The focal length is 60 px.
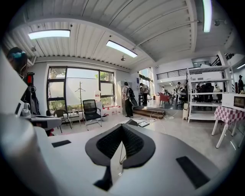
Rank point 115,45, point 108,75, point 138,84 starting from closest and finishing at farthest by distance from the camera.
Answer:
point 115,45 → point 108,75 → point 138,84

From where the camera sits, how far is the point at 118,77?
11.060 ft

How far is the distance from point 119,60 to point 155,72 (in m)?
3.95

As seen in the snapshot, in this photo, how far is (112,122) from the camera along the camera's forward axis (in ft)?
7.06

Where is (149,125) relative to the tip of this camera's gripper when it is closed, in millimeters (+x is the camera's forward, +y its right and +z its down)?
(576, 356, 321)

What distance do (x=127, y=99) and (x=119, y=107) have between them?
2.051 feet

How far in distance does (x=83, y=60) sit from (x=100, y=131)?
2.90m

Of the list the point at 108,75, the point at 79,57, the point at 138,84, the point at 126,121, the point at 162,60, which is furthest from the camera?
the point at 138,84

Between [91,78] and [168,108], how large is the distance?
4.17m

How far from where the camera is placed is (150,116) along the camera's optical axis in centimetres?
233.3

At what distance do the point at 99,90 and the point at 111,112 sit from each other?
3.634 feet

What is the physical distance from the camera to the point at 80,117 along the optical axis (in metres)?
1.97

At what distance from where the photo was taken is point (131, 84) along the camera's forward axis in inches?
134.53

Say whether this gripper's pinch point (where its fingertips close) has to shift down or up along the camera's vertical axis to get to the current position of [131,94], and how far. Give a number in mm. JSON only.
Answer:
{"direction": "up", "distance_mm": 178}

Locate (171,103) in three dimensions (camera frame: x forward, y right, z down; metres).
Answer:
(3.267, 3.248, 0.439)

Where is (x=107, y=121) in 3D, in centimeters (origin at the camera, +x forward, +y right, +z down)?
(225.1, -65.2, 99.8)

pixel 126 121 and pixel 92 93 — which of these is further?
pixel 92 93

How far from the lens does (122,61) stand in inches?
111.65

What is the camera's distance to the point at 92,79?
2727mm

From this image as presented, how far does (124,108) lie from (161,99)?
2.44 metres

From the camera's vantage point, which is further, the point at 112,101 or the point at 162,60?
the point at 112,101

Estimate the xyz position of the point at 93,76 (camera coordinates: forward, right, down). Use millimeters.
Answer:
(2738, -1562, -1065)

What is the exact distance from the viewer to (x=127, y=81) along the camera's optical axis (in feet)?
12.67

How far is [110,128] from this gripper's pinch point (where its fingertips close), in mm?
1951

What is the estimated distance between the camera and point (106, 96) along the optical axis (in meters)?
3.21

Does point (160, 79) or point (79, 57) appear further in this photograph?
point (160, 79)

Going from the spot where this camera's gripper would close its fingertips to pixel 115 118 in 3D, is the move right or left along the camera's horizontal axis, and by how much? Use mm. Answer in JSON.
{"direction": "left", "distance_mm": 352}
